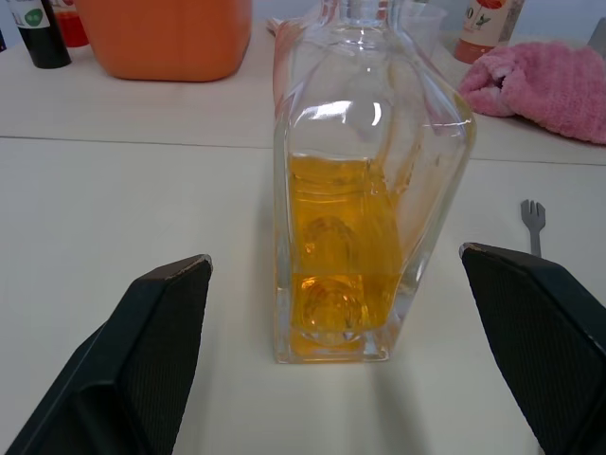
The distance between the camera and the spot at pixel (x=548, y=229) comes out to 0.236 metres.
Seen from the camera, the spot at pixel (x=574, y=85) lies at a depth of 0.337 metres.
The spot at pixel (x=492, y=276) and the spot at pixel (x=558, y=351) sit about 0.024 metres from each other.
A string stretched from the spot at pixel (x=548, y=229) to the spot at pixel (x=325, y=307) would measure 0.178 metres.
